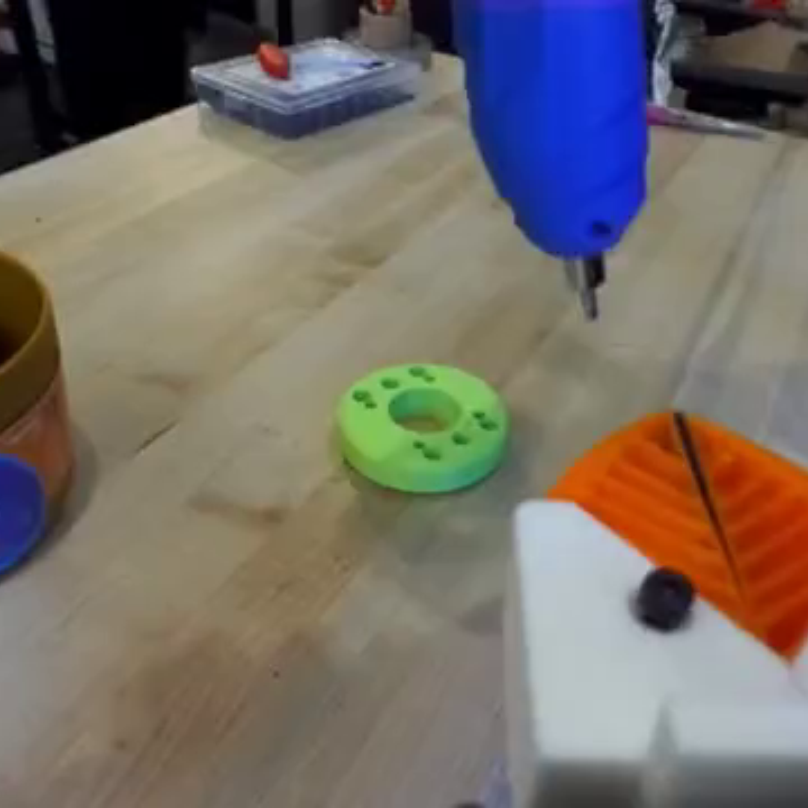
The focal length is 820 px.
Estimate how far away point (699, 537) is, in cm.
12.9
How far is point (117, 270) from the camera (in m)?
0.543
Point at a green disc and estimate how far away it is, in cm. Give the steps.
Location: (423, 418)
Edge pixels: (337, 428), (508, 428)
Size in the image = 508 - 337 = 171 px
Real size ≈ 8.6 cm
Depth = focal length × real size / size in the image = 820 × 8.6 / 171 = 41.2 cm
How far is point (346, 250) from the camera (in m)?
0.594
